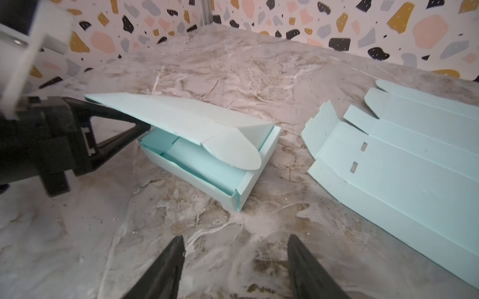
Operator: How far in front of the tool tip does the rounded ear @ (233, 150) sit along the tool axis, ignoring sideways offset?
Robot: The gripper's remaining advance to be level with the rounded ear @ (233, 150) is 45 mm.
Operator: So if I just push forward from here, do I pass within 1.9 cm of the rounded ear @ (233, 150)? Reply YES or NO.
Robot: NO
